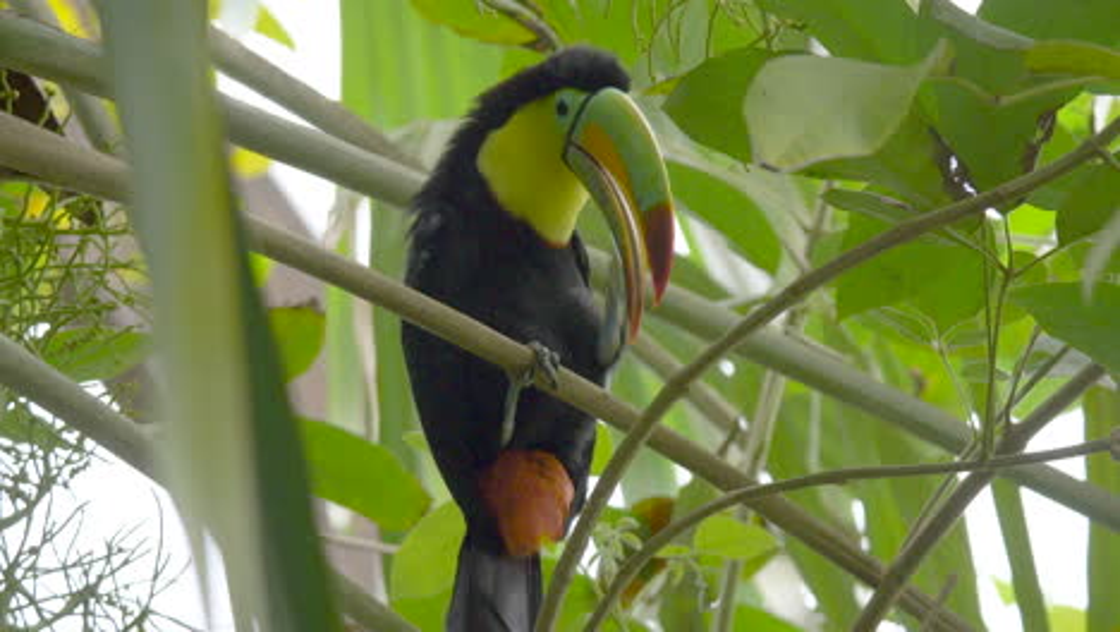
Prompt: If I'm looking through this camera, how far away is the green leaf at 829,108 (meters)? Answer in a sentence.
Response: From the lens, the green leaf at 829,108 is about 1.181 m away.

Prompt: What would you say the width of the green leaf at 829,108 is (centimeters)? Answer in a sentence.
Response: In reality, the green leaf at 829,108 is 5.5 cm wide.

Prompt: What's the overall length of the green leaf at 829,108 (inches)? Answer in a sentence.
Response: The physical length of the green leaf at 829,108 comes to roughly 4.3 in.

